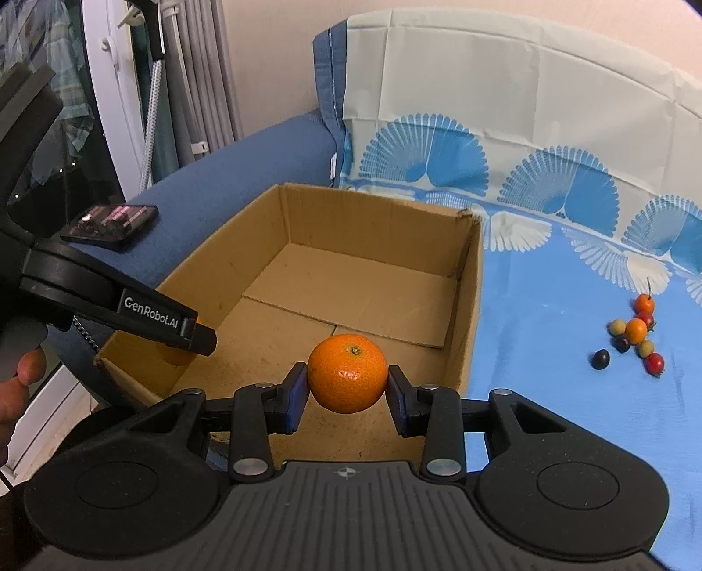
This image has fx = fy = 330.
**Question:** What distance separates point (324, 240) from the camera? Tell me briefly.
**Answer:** Maybe 18.6 in.

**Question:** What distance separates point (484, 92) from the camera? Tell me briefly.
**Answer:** Maybe 19.5 in.

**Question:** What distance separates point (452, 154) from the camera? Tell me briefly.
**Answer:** Maybe 22.9 in.

